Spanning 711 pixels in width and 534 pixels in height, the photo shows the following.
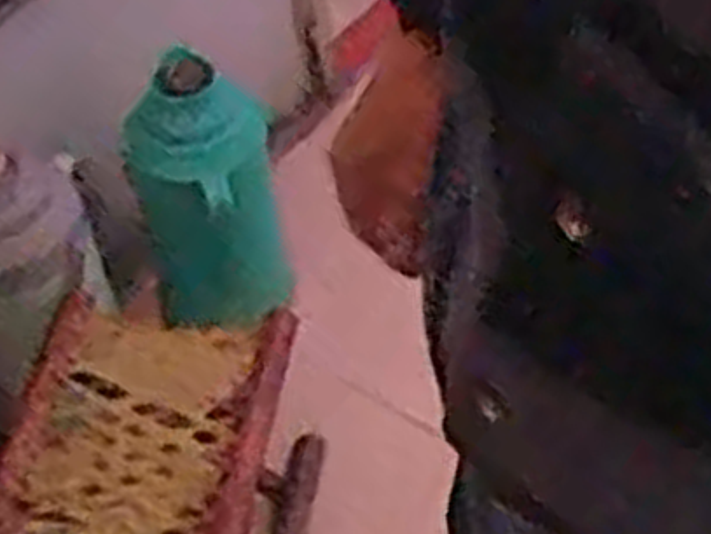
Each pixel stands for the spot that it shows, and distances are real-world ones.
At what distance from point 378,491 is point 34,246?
0.434 metres

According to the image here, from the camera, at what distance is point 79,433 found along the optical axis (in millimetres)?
1300

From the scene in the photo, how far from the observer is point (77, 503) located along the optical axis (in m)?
1.280

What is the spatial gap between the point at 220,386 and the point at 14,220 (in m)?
0.268

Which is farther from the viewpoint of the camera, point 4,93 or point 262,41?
point 262,41

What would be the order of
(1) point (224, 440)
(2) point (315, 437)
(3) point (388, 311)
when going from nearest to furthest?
1. (1) point (224, 440)
2. (2) point (315, 437)
3. (3) point (388, 311)

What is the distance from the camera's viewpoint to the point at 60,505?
128.1cm

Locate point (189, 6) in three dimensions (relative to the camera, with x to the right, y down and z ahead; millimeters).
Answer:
(-191, -301, 1594)

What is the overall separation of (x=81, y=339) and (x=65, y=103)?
0.816ft

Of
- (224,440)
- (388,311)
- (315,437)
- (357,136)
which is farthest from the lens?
(388,311)

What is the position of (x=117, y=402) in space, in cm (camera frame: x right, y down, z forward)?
(-22.0, 12.5, 132.2)

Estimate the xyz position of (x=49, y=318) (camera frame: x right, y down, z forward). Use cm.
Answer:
(-29.9, 4.9, 139.9)

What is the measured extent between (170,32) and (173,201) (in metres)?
0.249

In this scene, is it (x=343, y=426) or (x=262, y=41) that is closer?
(x=343, y=426)

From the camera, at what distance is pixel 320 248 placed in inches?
63.30

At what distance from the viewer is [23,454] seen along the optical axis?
1277 mm

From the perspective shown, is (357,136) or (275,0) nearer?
(357,136)

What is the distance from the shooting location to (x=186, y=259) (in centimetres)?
141.1

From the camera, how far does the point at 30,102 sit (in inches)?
55.05

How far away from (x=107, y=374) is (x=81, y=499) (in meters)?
0.122

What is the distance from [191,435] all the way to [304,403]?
0.209 m

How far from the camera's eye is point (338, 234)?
5.259 feet

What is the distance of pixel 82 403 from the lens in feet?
4.315
